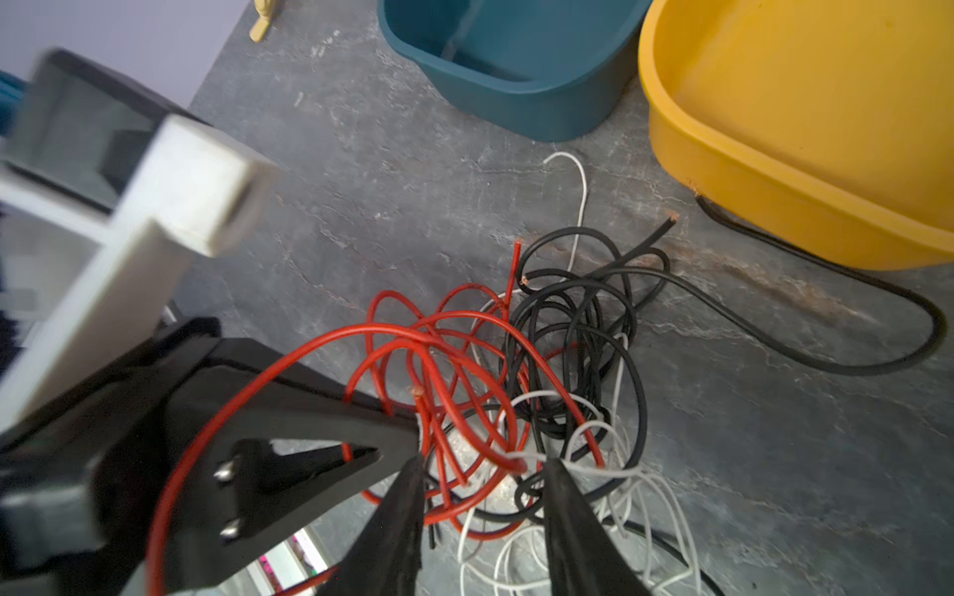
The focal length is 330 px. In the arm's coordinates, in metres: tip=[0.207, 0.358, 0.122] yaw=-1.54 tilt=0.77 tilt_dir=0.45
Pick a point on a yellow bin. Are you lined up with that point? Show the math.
Yellow bin: at (800, 96)
Spot straight below the gripper: (537, 428)
Error right in the image ≈ 0.140 m
Error up in the image ≈ 0.156 m
Image right, in the arm's axes = (cos(yaw), sin(yaw)) = (cos(-1.54), sin(-1.54)) = (0.031, -1.000)
Image up, in the arm's axes = (-sin(yaw), cos(yaw)) = (1.000, 0.031)
Move = error right × image right + error up × image up = 0.140 × (0.031, -1.000) + 0.156 × (1.000, 0.031) = (0.160, -0.135) m
Goal = tip + move = (0.207, 0.358) + (0.160, -0.135) = (0.367, 0.223) m
Length of the move = √(0.160² + (-0.135)²) = 0.209 m
Lined up (within 0.02 m)? 0.209 ≥ 0.02, so no
